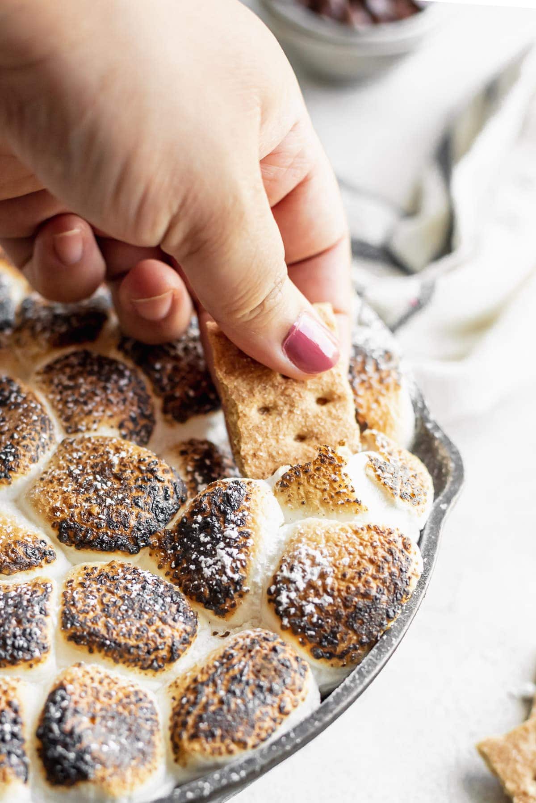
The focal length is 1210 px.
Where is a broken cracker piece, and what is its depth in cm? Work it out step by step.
Location: (280, 409)
Endpoints: (216, 377), (358, 442)
Apparent span = √((358 - 216)² + (442 - 377)²) = 156 px
True span ≈ 3.9 cm
Depth = focal length × true span / apparent span = 1210 × 3.9 / 156 = 30.2 cm
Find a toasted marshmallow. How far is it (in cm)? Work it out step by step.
Location: (338, 591)
Endpoints: (298, 652), (383, 528)
Apparent span = √((383 - 298)² + (652 - 528)²) = 150 px
True span ≈ 3.3 cm
Depth = focal length × true span / apparent span = 1210 × 3.3 / 150 = 26.6 cm
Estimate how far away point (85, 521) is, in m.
0.279
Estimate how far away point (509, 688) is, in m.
0.372
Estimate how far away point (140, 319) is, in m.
0.328
